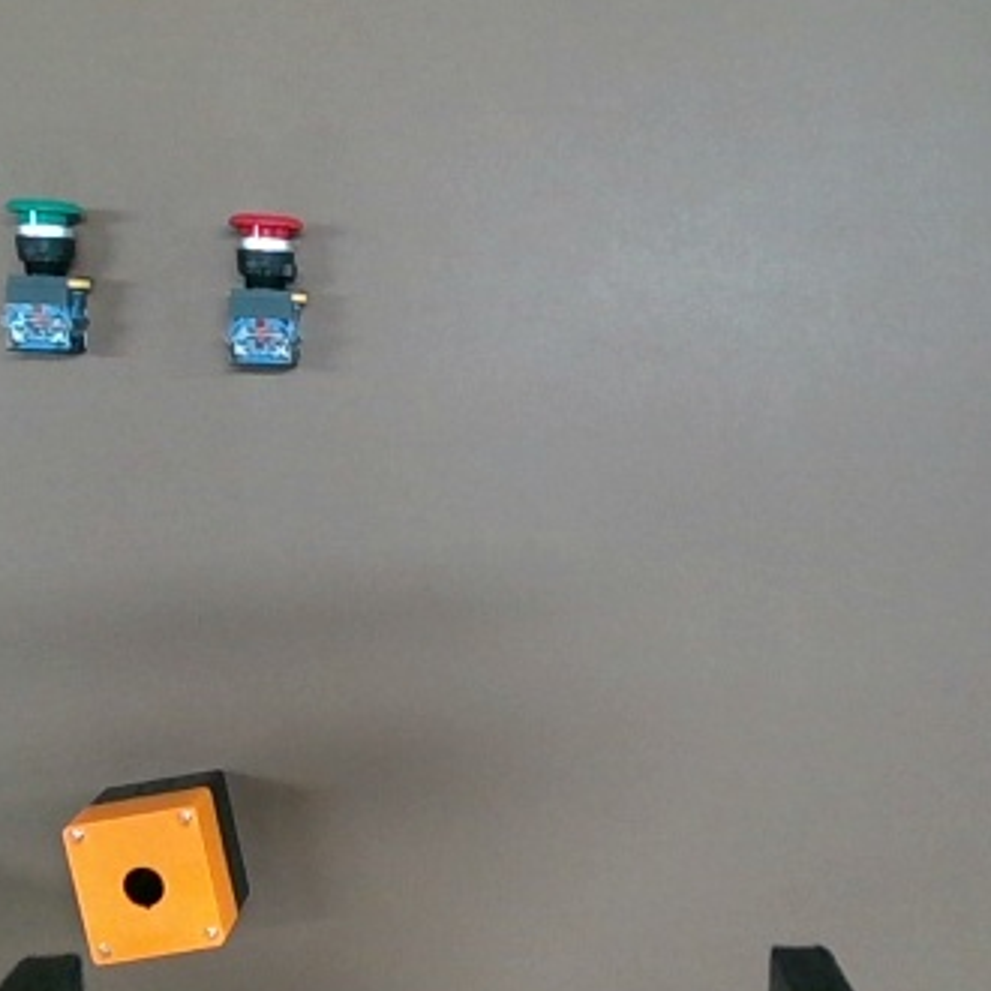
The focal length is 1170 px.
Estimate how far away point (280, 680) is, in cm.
66.3
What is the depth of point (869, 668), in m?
0.662
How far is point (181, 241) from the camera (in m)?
0.632
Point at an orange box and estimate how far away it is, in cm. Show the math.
Pixel: (154, 857)
Edge pixels: (75, 886), (237, 853)
Span in the image = √((237 - 75)² + (886 - 853)²) = 165 px
True span ≈ 8.5 cm
Distance from the camera = focal length × true span / span in the image = 1170 × 8.5 / 165 = 60.3 cm
